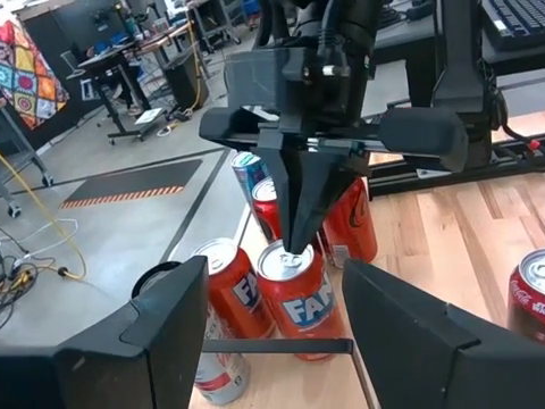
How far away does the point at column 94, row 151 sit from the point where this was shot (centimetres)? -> About 435.8 centimetres from the camera.
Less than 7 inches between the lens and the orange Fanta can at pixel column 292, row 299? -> No.
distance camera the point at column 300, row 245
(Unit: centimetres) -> It's 26.5 centimetres away.
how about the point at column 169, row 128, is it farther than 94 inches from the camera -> Yes.
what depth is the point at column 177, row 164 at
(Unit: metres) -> About 3.275 metres.
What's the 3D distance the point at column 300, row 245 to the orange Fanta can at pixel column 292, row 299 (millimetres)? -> Straight line: 79 millimetres.
